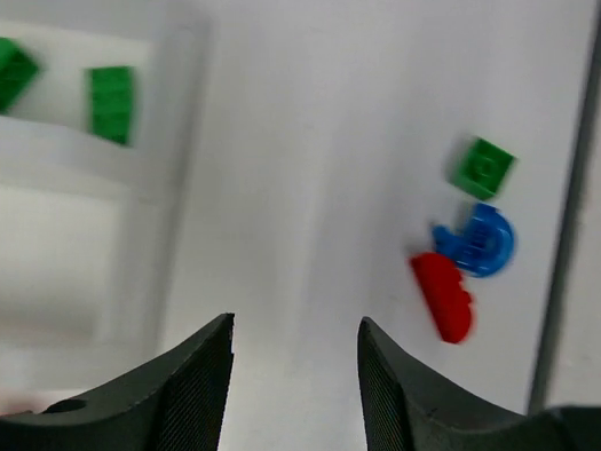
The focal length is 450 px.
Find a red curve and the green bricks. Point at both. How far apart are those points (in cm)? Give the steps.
Red curve: at (442, 295), depth ≈ 29.3 cm
Green bricks: at (112, 103), depth ≈ 31.0 cm
Difference across the image ≈ 26.0 cm
Depth difference = 31.0 - 29.3 = 1.7 cm
Straight-line distance = √(difference across the image² + depth difference²) = √(26.0² + 1.7²) = 26.1 cm
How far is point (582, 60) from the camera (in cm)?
33.7
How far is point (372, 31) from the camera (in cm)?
33.3
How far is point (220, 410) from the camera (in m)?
0.130
